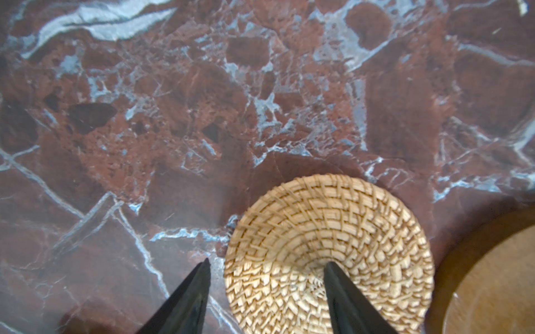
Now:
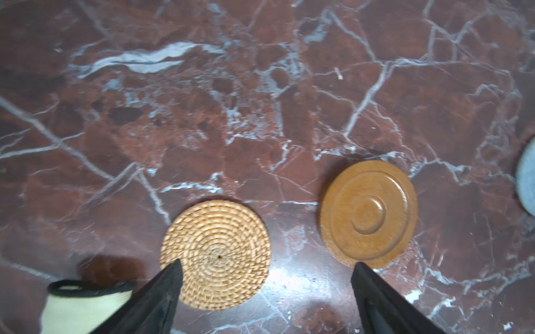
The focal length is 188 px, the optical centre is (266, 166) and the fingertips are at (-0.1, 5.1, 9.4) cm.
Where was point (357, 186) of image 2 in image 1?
out of view
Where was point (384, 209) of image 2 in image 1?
out of view
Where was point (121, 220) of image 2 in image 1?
[98, 276]
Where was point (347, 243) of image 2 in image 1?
out of view
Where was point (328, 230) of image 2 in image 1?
out of view
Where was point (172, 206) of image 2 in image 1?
[167, 263]
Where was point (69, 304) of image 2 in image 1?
out of view
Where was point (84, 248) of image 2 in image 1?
[57, 308]
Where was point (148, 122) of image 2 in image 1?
[125, 127]
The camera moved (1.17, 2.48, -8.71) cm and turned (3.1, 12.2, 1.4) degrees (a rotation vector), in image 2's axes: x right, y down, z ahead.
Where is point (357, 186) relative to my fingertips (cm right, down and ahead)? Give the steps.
Match in image 1: out of view, so can't triangulate
Estimated depth ≈ 19.2 cm
Right of the camera = (x - centre x) * depth / focal length = (357 - 266) * 19.2 / 188 = 9.3 cm
Down from the camera = (y - centre y) * depth / focal length = (186 - 166) * 19.2 / 188 = 2.0 cm
Offset = (right, down, depth) - fingertips = (9.3, 2.0, 19.2) - (-0.1, 5.1, 9.4) = (9.4, -3.1, 9.8) cm
Between the fingers? no
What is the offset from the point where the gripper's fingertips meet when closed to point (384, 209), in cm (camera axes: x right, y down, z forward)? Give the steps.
Match in image 1: out of view, so can't triangulate
Estimated depth ≈ 20.1 cm
Right of the camera ≈ 12.6 cm
Down from the camera ≈ 4.3 cm
Offset = (right, down, depth) - fingertips = (12.6, 4.3, 20.1) - (-0.1, 5.1, 9.4) = (12.7, -0.8, 10.7) cm
Between the fingers? no
